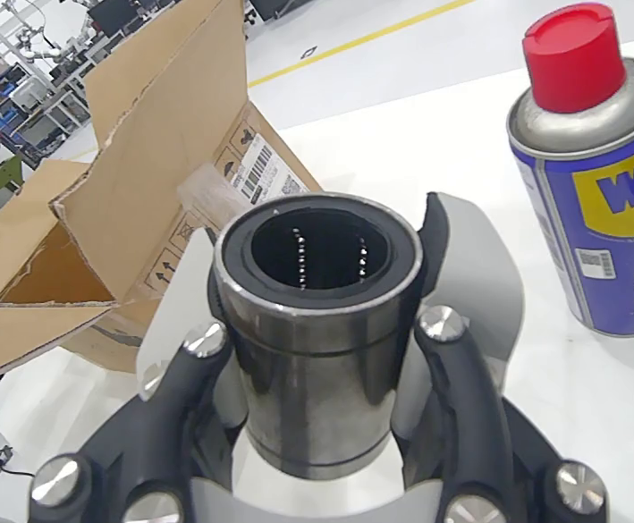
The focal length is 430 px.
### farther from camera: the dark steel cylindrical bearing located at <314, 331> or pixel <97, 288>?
pixel <97, 288>

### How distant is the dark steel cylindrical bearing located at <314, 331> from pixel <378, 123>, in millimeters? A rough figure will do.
about 513 millimetres

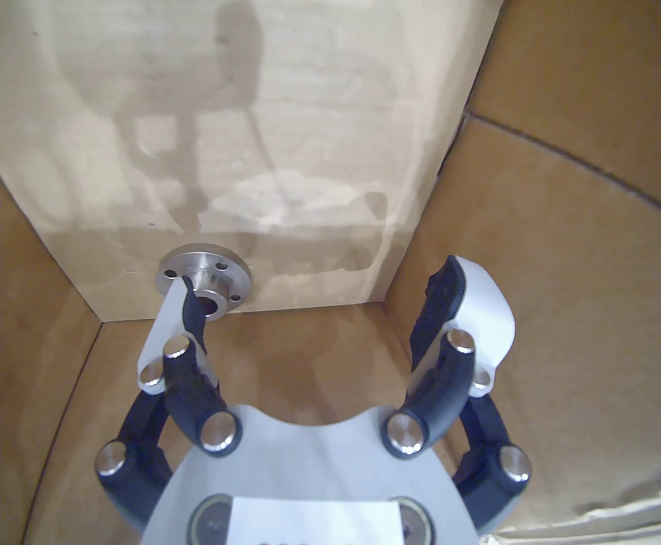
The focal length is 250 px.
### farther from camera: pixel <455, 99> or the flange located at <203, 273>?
the flange located at <203, 273>

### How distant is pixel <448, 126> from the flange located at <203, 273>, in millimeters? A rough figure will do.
about 153 millimetres

